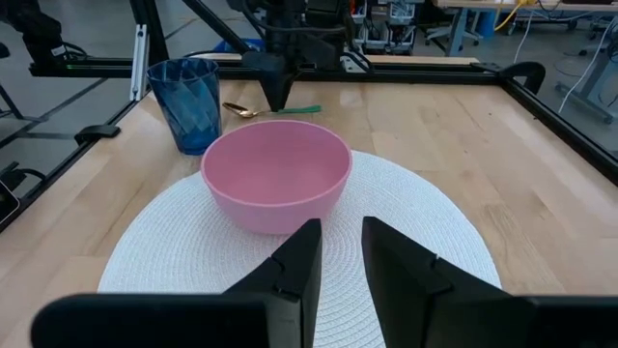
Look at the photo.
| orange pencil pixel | orange pencil not found |
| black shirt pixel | not found |
| spoon position in the image | (302, 109) |
